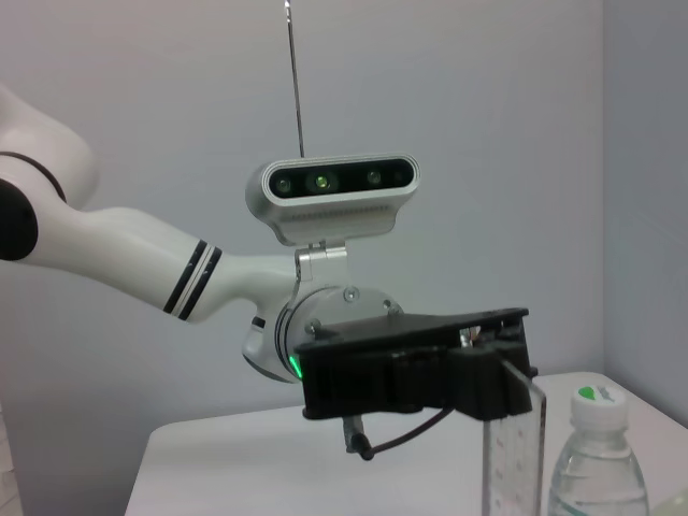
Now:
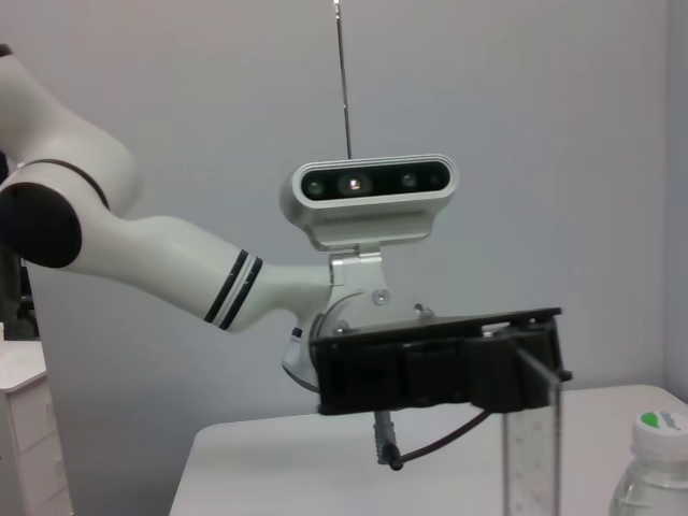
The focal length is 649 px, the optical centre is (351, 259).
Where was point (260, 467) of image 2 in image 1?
[217, 461]
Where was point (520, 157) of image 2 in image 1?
[468, 156]
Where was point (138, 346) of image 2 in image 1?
[90, 345]
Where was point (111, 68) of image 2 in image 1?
[61, 64]
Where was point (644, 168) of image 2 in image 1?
[583, 166]
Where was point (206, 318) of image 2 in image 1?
[165, 309]
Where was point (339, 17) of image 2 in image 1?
[290, 21]
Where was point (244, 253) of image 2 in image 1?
[203, 243]
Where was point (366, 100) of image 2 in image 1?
[319, 99]
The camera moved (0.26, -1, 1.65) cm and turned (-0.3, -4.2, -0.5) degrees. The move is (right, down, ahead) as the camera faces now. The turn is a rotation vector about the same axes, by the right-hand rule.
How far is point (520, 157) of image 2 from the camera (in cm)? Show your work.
Same point in image 1: (468, 156)
Lens distortion: small
Without the rotation = (468, 156) rotated by (0.3, 4.2, 0.5) degrees = (519, 152)
Parallax in y = 152 − 157 = -5 px, too small to triangulate
Depth by eye ≈ 80.3 cm
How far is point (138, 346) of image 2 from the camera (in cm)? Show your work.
Same point in image 1: (90, 345)
Lens distortion: small
Without the rotation = (90, 345) rotated by (0.3, 4.2, 0.5) degrees = (143, 337)
Parallax in y = 337 − 346 = -9 px, too small to triangulate
Depth by eye ≈ 81.5 cm
